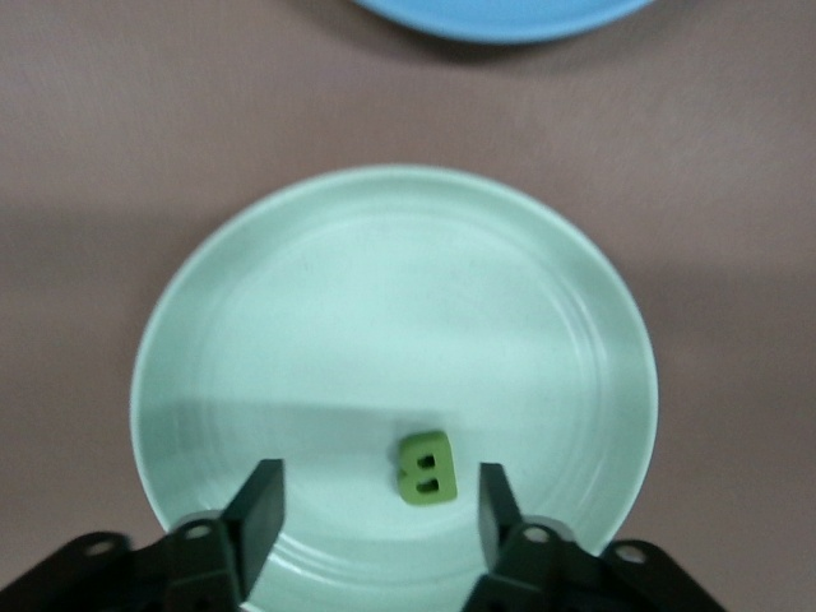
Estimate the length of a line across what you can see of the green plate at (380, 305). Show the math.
Physical size ≈ 19.3 cm
Opposite edges: (133, 388), (655, 388)
Size in the image = 655 - 133 = 522 px
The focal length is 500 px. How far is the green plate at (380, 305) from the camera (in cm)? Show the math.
Depth = focal length * physical size / size in the image = 500 * 19.3 / 522 = 18.5 cm
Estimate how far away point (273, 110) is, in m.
0.178
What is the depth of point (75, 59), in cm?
16.9
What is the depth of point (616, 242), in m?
0.199
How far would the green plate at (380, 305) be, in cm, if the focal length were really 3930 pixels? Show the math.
Depth = focal length * physical size / size in the image = 3930 * 19.3 / 522 = 145.3 cm
